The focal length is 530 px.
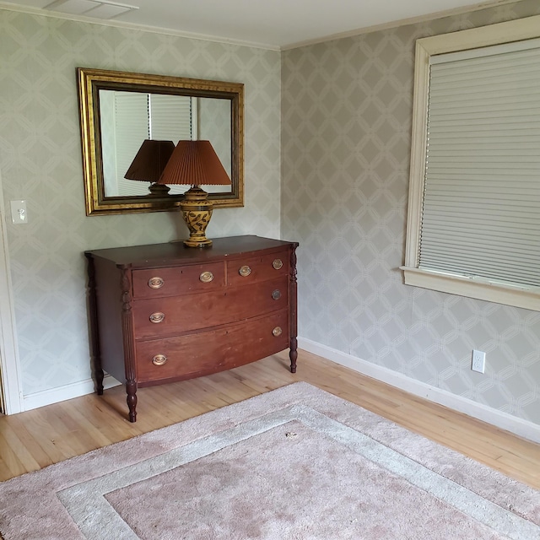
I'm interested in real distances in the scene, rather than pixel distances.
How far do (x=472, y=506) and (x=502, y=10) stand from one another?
2348mm

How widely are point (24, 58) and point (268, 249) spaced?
5.68 feet

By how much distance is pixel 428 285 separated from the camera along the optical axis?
125 inches

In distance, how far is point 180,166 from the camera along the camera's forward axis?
316 cm

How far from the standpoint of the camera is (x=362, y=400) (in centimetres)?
325

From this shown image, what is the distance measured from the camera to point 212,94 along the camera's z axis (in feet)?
11.8

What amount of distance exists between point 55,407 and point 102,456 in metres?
0.71

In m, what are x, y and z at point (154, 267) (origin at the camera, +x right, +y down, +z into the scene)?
(-0.62, -0.02, 2.88)

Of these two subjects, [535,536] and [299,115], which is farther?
[299,115]

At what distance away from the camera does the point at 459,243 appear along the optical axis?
3000 mm

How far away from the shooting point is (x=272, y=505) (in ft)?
7.31

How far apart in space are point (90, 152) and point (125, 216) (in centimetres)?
44

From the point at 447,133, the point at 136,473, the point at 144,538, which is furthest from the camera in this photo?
the point at 447,133

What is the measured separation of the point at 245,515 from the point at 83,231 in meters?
1.90

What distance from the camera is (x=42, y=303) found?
3.11 meters

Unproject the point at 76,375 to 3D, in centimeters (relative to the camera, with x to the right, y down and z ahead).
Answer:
(-120, 66, 329)

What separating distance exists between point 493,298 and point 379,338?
89 cm

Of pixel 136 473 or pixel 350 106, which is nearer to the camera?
pixel 136 473

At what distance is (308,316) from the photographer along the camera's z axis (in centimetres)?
407

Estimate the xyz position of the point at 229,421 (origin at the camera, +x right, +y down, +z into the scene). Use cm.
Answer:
(-22, 84, 296)

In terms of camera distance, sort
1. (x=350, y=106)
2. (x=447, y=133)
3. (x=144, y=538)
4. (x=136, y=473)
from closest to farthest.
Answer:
(x=144, y=538), (x=136, y=473), (x=447, y=133), (x=350, y=106)

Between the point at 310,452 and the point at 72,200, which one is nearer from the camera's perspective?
the point at 310,452

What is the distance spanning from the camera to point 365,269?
3557 mm
